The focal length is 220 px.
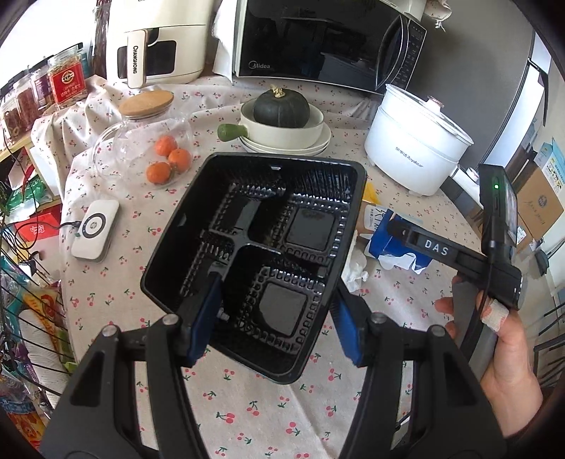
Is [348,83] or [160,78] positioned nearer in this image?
[160,78]

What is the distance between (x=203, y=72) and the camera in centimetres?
40.4

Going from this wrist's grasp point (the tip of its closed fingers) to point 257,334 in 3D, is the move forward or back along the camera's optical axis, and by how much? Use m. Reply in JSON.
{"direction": "back", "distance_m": 0.023}

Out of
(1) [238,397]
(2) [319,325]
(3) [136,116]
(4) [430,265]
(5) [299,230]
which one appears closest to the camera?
(2) [319,325]

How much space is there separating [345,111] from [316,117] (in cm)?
20.3

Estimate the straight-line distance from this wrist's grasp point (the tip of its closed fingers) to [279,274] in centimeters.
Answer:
1.0

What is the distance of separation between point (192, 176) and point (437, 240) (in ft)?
1.09

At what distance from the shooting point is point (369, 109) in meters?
0.52

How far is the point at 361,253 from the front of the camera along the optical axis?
0.892 feet

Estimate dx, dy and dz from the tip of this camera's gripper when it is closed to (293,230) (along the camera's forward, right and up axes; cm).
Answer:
(0.2, 1.2, 3.0)

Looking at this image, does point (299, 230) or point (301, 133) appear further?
point (301, 133)

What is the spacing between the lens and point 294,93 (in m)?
0.34

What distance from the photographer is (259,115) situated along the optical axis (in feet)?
1.11

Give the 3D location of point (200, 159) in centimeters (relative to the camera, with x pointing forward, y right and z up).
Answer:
(34.8, -12.5, 10.8)

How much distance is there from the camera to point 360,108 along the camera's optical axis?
1.644ft

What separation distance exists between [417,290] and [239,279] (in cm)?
26.0

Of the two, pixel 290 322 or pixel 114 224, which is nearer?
pixel 290 322

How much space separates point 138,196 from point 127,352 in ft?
0.91

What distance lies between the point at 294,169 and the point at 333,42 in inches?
15.03

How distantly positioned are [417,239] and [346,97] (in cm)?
45.7

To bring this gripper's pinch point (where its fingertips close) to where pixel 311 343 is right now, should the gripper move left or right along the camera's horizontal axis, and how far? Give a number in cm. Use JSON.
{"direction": "right", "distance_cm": 1.7}

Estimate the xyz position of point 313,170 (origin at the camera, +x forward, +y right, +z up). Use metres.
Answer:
(0.123, 0.023, 0.031)

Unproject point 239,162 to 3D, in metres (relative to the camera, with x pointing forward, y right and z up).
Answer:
(0.149, -0.024, 0.042)

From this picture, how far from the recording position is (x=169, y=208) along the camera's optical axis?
0.28 meters

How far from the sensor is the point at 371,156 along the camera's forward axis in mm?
423

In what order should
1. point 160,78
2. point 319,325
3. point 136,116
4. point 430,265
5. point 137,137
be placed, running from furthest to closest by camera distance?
point 160,78 → point 430,265 → point 137,137 → point 136,116 → point 319,325

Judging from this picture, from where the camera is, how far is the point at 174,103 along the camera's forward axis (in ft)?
1.13
